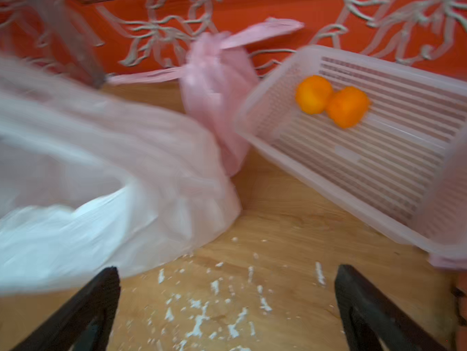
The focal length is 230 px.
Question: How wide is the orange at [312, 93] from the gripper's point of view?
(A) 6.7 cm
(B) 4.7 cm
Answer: (A)

